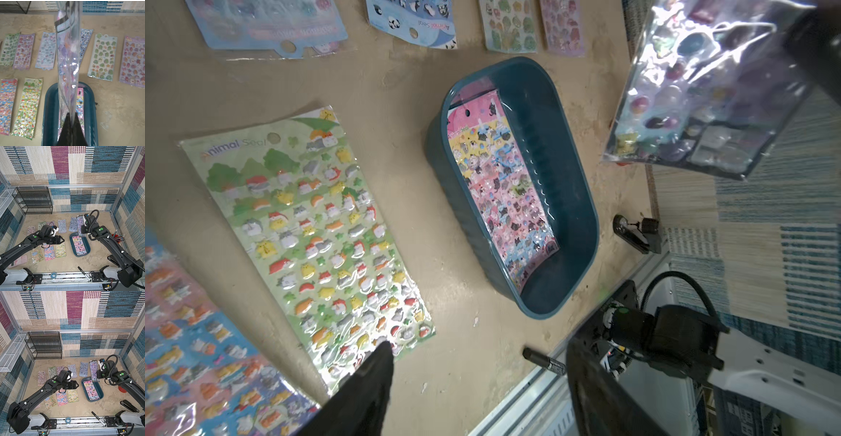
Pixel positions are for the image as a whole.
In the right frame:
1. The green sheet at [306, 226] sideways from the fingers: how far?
left: 14.3 centimeters
